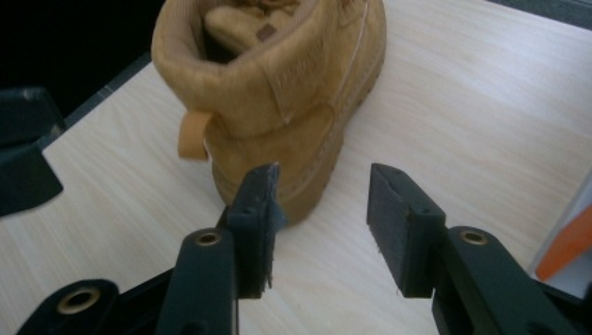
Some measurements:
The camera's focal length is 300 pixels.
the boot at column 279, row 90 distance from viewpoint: 15 centimeters
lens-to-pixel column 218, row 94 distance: 14 centimeters
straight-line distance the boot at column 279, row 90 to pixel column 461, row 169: 17 centimeters
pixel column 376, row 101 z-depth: 28 centimeters
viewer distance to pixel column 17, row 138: 16 centimeters
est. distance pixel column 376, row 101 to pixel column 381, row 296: 17 centimeters
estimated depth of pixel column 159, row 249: 25 centimeters
